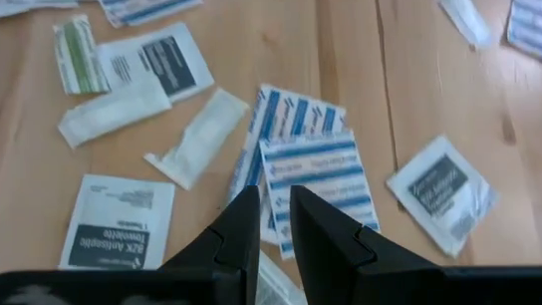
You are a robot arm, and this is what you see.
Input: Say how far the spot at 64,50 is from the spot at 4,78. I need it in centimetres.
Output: 3.6 cm.
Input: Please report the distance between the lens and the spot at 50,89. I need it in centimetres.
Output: 17.5 cm.
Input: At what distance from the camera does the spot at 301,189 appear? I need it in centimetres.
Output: 10.3 cm.
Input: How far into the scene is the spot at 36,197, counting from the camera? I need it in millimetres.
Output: 160 mm.
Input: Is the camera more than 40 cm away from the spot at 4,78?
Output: No.
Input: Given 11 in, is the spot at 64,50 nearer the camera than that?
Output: Yes.
